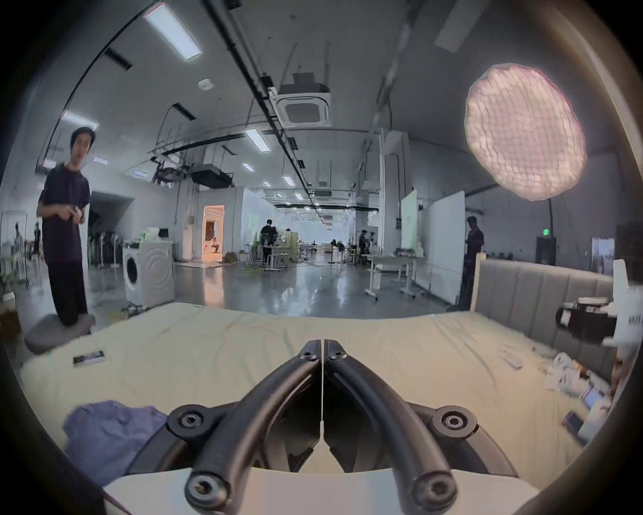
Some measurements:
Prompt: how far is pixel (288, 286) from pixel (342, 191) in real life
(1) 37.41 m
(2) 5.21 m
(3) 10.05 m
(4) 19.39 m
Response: (2)

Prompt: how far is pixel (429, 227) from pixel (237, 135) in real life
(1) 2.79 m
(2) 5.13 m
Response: (2)

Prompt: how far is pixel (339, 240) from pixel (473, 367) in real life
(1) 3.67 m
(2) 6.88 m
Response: (2)

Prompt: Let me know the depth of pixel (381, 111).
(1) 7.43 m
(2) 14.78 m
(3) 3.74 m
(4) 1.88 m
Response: (3)

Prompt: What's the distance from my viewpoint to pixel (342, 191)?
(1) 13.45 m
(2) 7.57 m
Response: (2)

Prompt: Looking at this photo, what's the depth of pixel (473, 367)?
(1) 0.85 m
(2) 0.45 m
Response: (2)

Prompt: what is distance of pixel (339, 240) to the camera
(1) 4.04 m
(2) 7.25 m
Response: (2)

